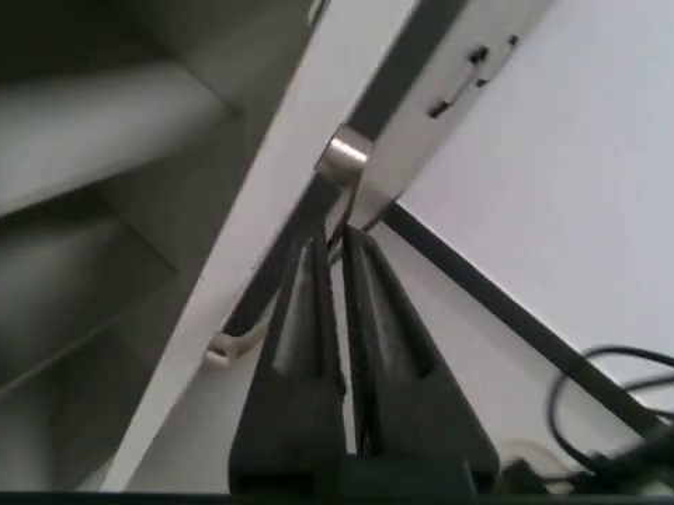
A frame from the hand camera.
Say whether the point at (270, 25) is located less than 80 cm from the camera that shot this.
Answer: yes
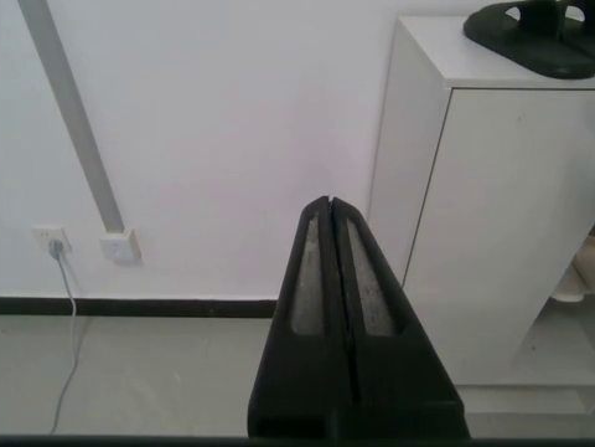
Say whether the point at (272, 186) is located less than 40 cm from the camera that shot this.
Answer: no
